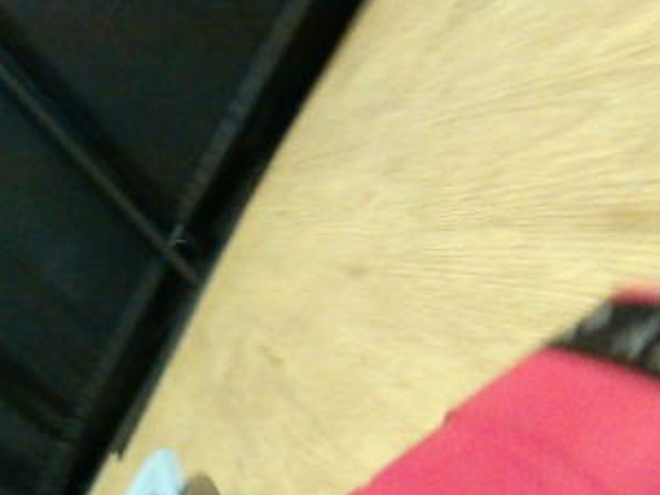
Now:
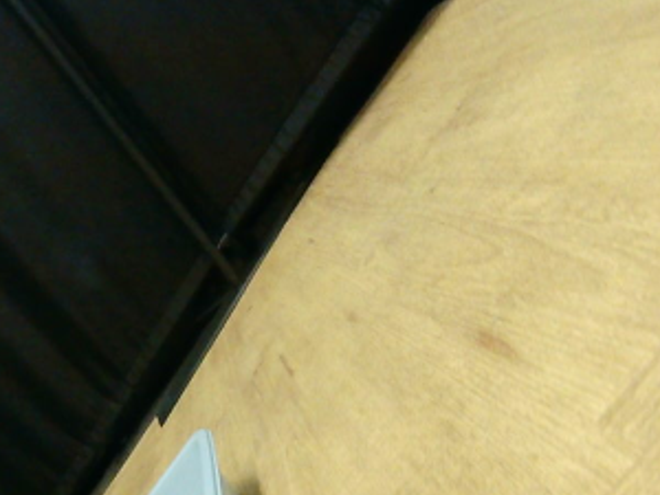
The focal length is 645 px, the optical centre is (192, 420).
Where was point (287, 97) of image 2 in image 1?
[235, 60]
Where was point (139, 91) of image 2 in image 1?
[58, 62]
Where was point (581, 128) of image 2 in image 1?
out of view
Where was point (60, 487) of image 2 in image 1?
out of view
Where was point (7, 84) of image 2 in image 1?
out of view
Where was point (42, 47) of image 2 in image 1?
out of view
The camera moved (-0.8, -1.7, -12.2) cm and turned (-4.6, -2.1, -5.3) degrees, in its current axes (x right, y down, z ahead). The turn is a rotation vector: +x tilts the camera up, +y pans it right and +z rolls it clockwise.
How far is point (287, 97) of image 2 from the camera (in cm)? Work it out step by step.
In image 1: (235, 60)
Lens distortion: small
Corrected for the turn = (235, 60) rotated by (4.6, 2.1, 5.3) degrees = (299, -6)
Disparity in y = -6 - 97 = -103 px
Pixels from centre = -6 - 420 = -426 px
Depth = (focal length * move down - pixels from centre * move ahead) / disparity = (645 * (-1.7) - (-426) * (-12.2)) / (-103) = (-1096.5 - 5197.2) / (-103) = -6293.7 / (-103) = 61.1 cm
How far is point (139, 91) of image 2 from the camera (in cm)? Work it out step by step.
In image 1: (58, 62)
Lens distortion: small
Corrected for the turn = (58, 62) rotated by (4.6, 2.1, 5.3) degrees = (114, -17)
Disparity in y = -17 - 91 = -108 px
Pixels from centre = -17 - 420 = -437 px
Depth = (focal length * move down - pixels from centre * move ahead) / disparity = (645 * (-1.7) - (-437) * (-12.2)) / (-108) = (-1096.5 - 5331.4) / (-108) = -6427.9 / (-108) = 59.5 cm
